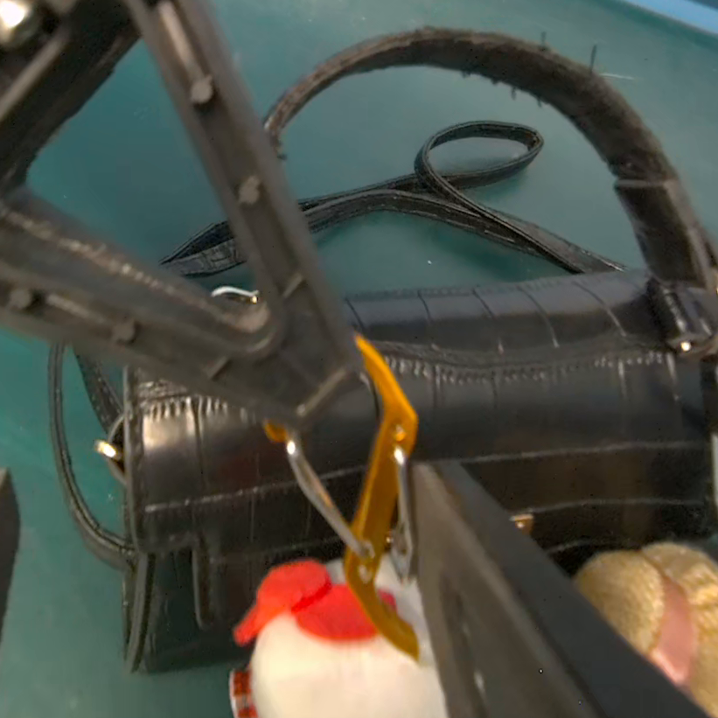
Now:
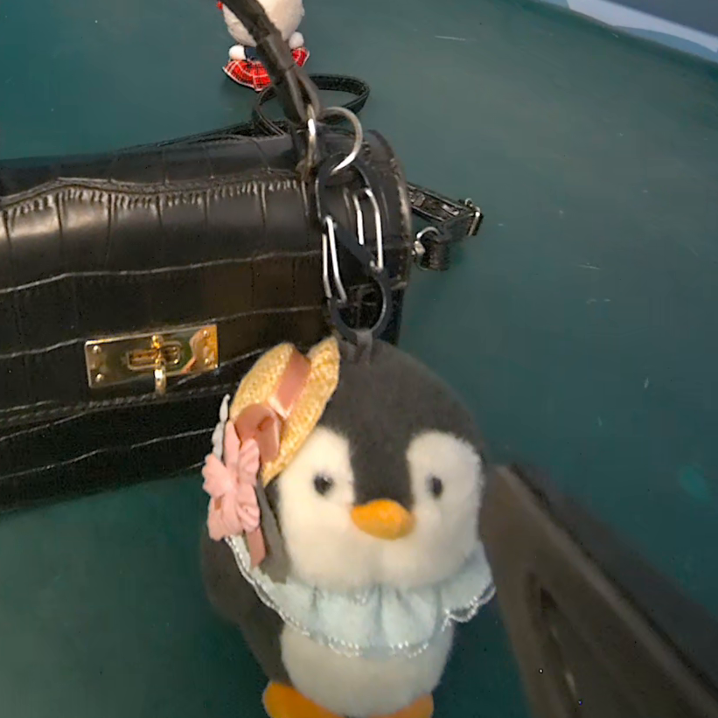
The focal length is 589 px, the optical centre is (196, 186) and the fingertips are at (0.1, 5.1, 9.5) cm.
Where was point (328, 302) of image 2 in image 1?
[715, 515]
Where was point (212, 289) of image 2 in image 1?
[542, 479]
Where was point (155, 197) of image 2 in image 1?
[489, 371]
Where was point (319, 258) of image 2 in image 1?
[692, 455]
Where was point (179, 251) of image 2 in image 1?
[513, 437]
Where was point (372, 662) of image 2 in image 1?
out of view
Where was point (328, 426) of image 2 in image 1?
out of view
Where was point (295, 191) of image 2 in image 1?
[660, 367]
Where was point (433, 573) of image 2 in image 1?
out of view
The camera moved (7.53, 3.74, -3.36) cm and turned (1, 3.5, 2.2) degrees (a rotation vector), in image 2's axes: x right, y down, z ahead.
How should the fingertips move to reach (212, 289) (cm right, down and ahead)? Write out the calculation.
Match in image 1: (542, 479)
Lens distortion: small
Without the rotation = (542, 479) rotated by (-1, -3.5, -2.2) degrees = (509, 469)
Parallax in x = 509 - 212 = 297 px
Pixels from centre = 509 - 196 = 313 px
Depth = (focal length * move right - pixels from centre * move ahead) / parallax = (589 * 7.53 - 313 * (-3.36)) / 297 = (4435.17 - (-1051.68)) / 297 = 5486.85 / 297 = 18.5 cm
Right of the camera ≈ 0.5 cm
Down from the camera ≈ 3.0 cm
Offset = (right, down, depth) - fingertips = (0.5, 3.0, 18.5) - (0.1, 5.1, 9.5) = (0.4, -2.1, 9.0) cm
Between the fingers? no
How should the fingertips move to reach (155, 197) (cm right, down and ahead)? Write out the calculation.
Match in image 1: (489, 371)
Lens distortion: small
Without the rotation = (489, 371) rotated by (-1, -3.5, -2.2) degrees = (454, 366)
Parallax in x = 454 - 155 = 299 px
Pixels from centre = 454 - 196 = 258 px
Depth = (focal length * move right - pixels from centre * move ahead) / parallax = (589 * 7.53 - 258 * (-3.36)) / 299 = (4435.17 - (-866.88)) / 299 = 5302.05 / 299 = 17.7 cm
Right of the camera = (x - centre x) * depth / focal length = (155 - 196) * 17.7 / 589 = -1.2 cm
Down from the camera = (y - centre y) * depth / focal length = (197 - 186) * 17.7 / 589 = 0.3 cm
Offset = (right, down, depth) - fingertips = (-1.2, 0.3, 17.7) - (0.1, 5.1, 9.5) = (-1.3, -4.8, 8.2) cm
Between the fingers? no
